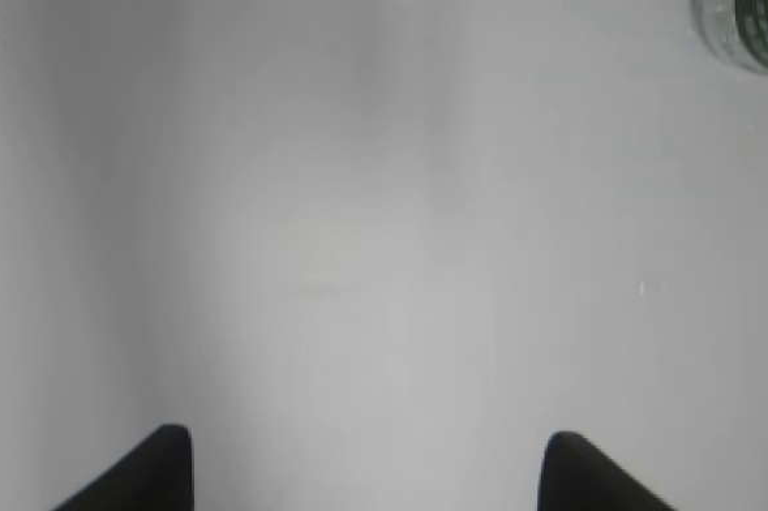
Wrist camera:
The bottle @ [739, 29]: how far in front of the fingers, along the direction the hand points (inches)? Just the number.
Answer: 6.2
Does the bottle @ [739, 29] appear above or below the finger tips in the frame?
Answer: above
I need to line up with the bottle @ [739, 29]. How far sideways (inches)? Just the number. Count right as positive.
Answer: 5.3
